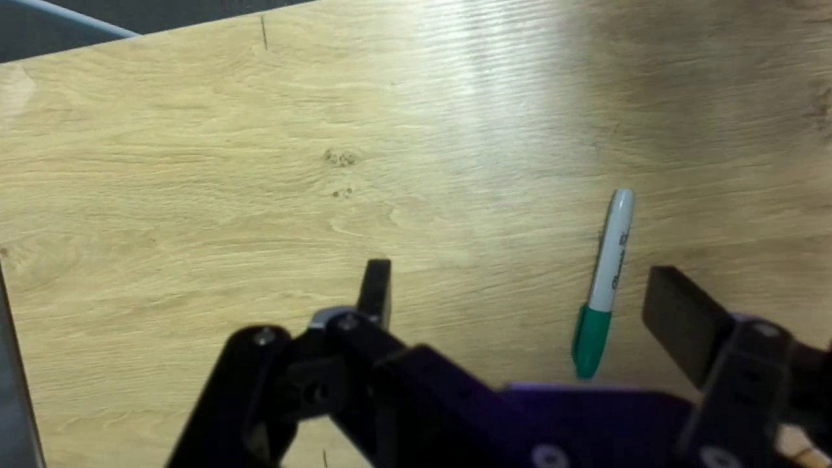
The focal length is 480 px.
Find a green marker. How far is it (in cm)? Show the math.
Pixel: (606, 283)
Edge pixels: (581, 380), (622, 189)
Size in the image = sqrt((622 - 581)^2 + (380 - 189)^2) = 195 px
Real size: about 14.1 cm
Distance from the camera = focal length * real size / size in the image = 480 * 14.1 / 195 = 34.7 cm
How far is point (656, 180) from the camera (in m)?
0.330
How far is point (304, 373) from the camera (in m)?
0.111
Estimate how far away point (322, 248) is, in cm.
37.2
